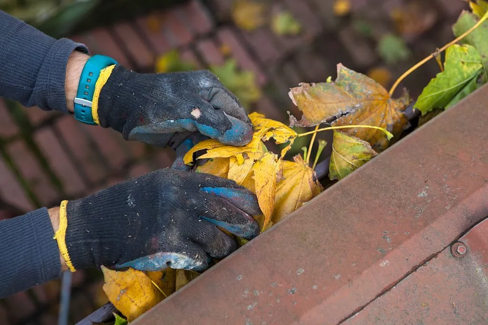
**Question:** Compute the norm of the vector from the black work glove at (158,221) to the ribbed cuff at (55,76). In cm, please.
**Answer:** 20.7 cm

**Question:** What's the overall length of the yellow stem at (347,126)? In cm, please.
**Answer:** 9.0 cm

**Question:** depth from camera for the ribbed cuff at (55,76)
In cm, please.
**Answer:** 67.6 cm

